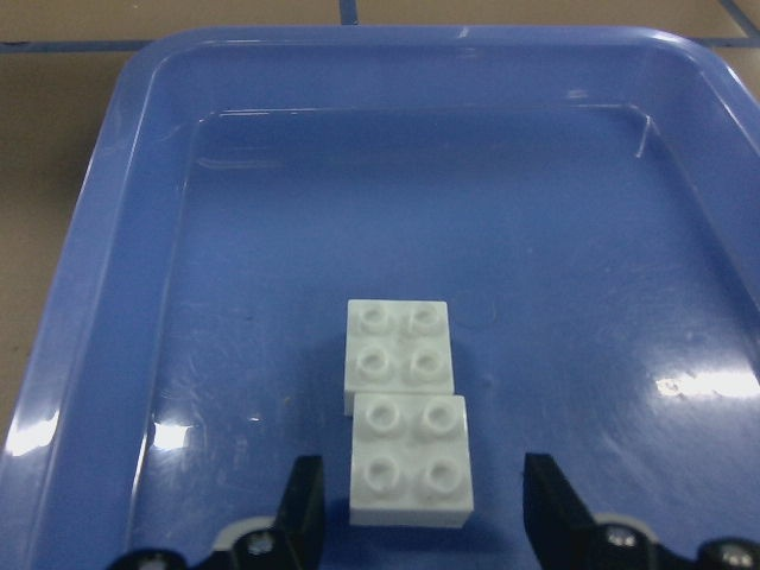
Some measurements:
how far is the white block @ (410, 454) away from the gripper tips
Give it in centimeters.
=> 1.8 cm
